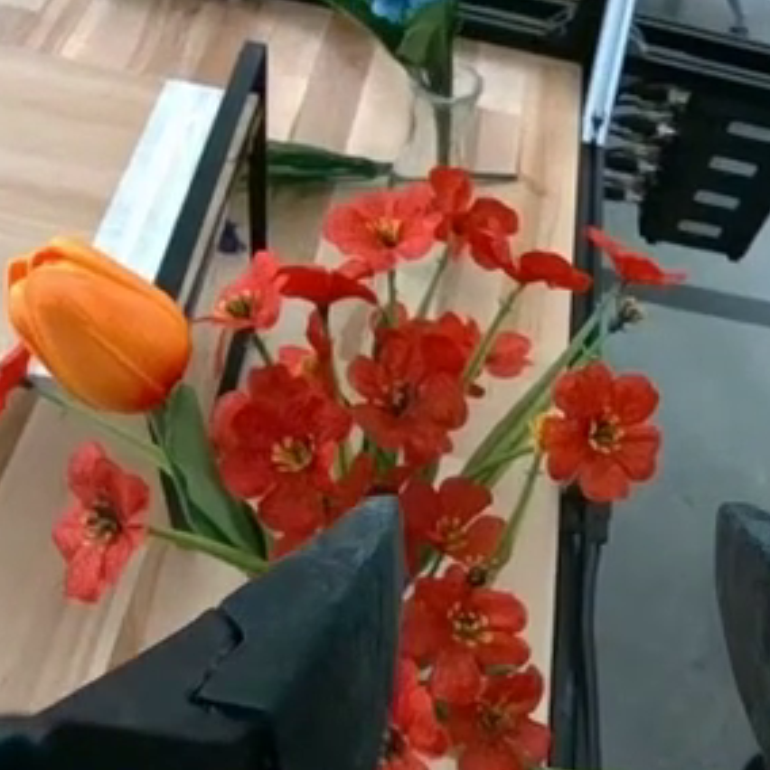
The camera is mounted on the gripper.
The estimate for the length of the orange tulip at column 101, row 329 is 43 mm.
Side to side, the width of the orange tulip at column 101, row 329 is about 29 mm.
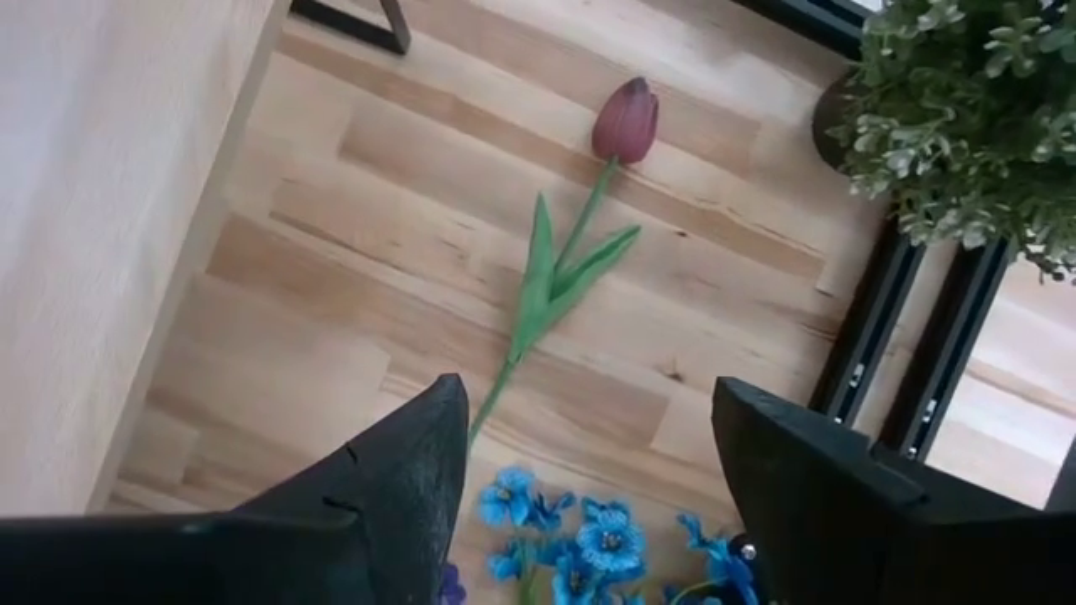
Side to side, the width of the dark maroon tulip at column 626, row 126 is about 34 mm.
